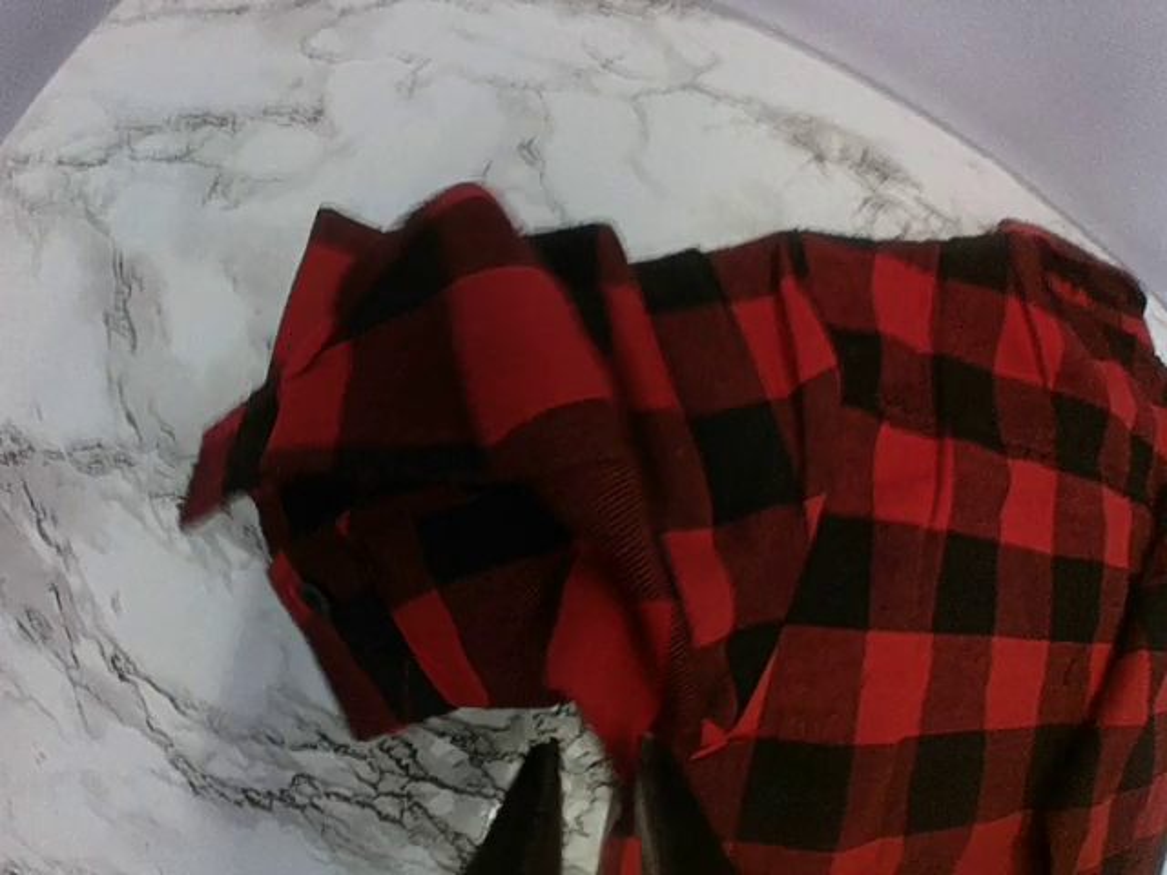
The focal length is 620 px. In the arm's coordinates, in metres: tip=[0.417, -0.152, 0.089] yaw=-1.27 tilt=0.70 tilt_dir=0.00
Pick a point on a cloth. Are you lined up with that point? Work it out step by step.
Cloth: pixel (799, 502)
Going straight down, the gripper lands at: (534, 695)
Error right in the image ≈ 0.088 m
Error up in the image ≈ 0.058 m
Image right, in the arm's axes = (cos(yaw), sin(yaw)) = (cos(-1.27), sin(-1.27)) = (0.296, -0.955)
Image up, in the arm's axes = (-sin(yaw), cos(yaw)) = (0.955, 0.296)
Move = error right × image right + error up × image up = 0.088 × (0.296, -0.955) + 0.058 × (0.955, 0.296) = (0.081, -0.067) m
Target = tip + move = (0.417, -0.152) + (0.081, -0.067) = (0.498, -0.219) m
Length of the move = √(0.081² + (-0.067)²) = 0.105 m
Lined up (within 0.02 m)? 0.105 ≥ 0.02, so no
